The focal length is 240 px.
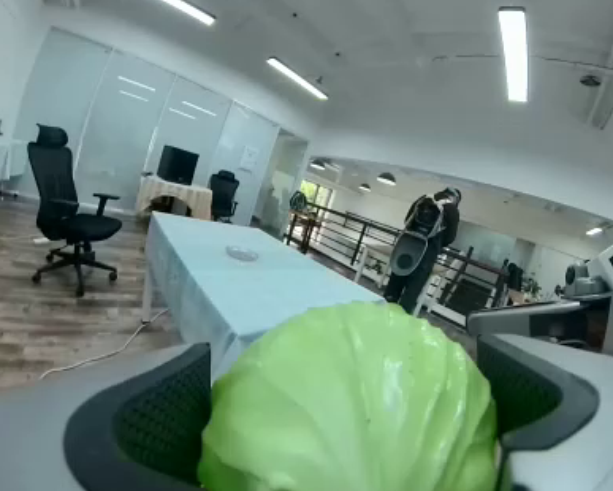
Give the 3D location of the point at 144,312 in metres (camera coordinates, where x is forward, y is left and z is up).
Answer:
(1.474, 1.089, -0.457)

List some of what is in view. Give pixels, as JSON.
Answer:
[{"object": "black office chair", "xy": [72, 211]}, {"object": "cabbage", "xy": [355, 439]}]

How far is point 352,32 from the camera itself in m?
2.810

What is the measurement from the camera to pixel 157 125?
3311 mm

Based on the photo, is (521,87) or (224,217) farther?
(224,217)

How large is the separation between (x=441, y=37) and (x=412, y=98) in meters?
1.436

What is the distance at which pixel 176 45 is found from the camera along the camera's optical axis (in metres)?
2.916

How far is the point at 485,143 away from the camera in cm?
277.9

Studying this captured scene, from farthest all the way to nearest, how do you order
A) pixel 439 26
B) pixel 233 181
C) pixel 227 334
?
pixel 233 181
pixel 439 26
pixel 227 334

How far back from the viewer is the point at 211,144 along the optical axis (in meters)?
4.002

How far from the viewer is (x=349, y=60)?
3.559 m

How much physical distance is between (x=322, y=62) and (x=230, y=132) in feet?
7.098

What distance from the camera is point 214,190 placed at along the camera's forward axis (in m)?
4.138

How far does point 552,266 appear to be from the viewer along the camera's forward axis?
10.684 feet

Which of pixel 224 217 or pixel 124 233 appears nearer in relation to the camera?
pixel 124 233

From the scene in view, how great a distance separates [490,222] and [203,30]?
6481 mm

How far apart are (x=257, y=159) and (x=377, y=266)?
320.9cm

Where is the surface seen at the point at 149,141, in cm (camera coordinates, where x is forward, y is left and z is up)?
(333.7, 253.0, 158.8)
